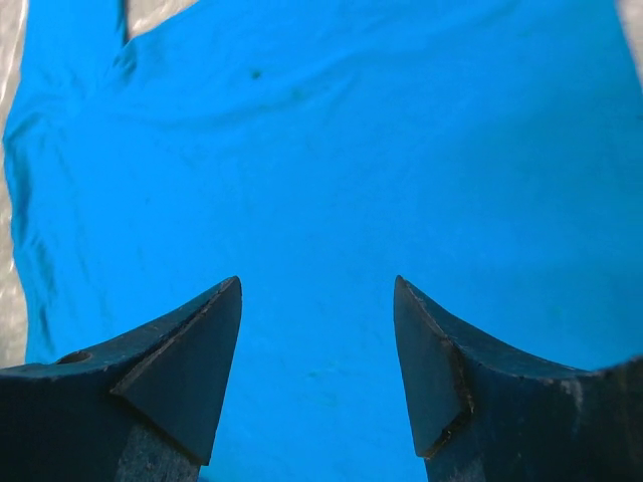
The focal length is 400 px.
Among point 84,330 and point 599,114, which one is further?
point 84,330

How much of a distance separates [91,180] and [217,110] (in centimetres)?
17.7

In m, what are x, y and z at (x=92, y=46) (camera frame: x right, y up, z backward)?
(-0.249, 0.203, -0.411)

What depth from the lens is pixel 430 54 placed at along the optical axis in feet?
0.899

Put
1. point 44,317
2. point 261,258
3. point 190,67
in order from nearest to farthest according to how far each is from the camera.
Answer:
point 261,258 < point 190,67 < point 44,317

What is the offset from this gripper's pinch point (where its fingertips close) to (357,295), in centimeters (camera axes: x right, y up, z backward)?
(2.6, -2.5, -15.2)

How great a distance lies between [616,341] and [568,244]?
64mm

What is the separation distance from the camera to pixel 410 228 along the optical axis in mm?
284

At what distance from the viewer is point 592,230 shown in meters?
0.238

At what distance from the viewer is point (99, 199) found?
0.415 metres

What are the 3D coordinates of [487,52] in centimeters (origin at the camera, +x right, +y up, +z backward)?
(10.5, 12.3, -25.9)

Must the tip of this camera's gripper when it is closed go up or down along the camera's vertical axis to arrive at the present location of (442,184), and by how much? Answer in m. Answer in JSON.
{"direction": "up", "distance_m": 0.056}

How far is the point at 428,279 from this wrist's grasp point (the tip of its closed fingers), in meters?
0.151

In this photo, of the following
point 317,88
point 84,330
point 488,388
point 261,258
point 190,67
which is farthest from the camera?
point 84,330

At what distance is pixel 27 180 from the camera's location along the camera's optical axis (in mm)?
462

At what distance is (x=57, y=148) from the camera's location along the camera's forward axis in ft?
1.444

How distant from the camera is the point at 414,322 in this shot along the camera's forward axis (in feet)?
0.362

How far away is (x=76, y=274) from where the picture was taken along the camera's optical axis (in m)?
0.435

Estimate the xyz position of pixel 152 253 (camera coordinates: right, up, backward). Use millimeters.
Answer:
(-174, -14, -387)

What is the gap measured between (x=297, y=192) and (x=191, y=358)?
0.760 ft

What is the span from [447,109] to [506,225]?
88 millimetres

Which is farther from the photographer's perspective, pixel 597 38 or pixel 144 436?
pixel 597 38

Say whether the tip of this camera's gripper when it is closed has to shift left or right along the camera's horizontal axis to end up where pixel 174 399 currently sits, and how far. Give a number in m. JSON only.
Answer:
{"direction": "left", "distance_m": 0.029}

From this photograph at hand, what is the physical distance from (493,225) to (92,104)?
413 millimetres

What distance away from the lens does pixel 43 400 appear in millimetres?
50

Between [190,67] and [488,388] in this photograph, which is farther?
[190,67]

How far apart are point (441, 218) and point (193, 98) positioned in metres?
0.248
